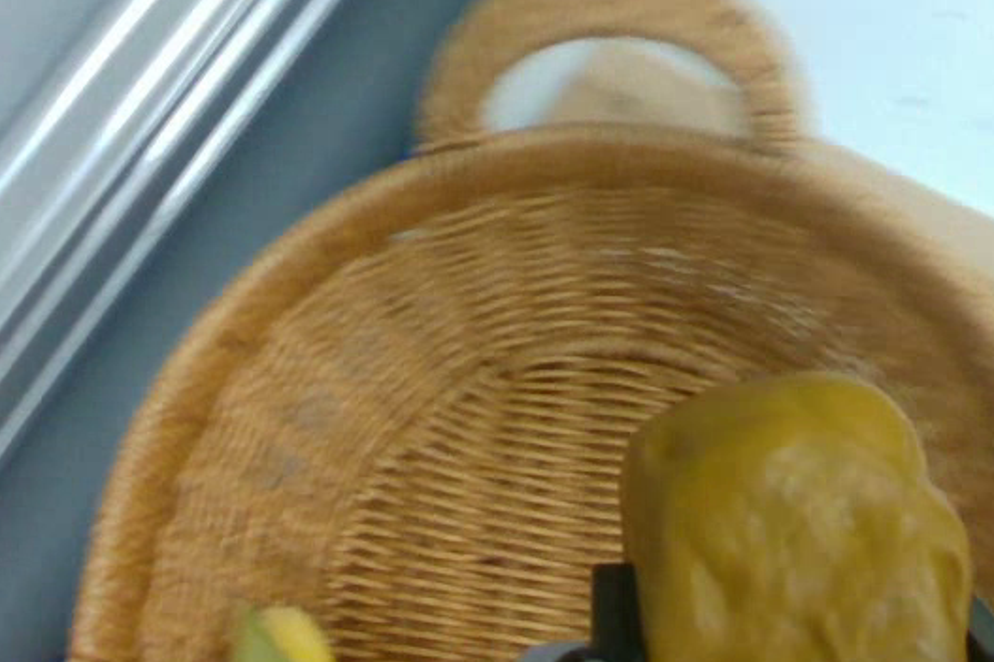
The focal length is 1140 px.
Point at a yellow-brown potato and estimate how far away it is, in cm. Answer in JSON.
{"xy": [796, 547], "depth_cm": 14.7}
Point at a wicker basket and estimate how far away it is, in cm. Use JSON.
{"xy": [378, 444], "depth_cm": 34.8}
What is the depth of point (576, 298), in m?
0.34
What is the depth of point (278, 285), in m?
0.32
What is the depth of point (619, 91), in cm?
38.1
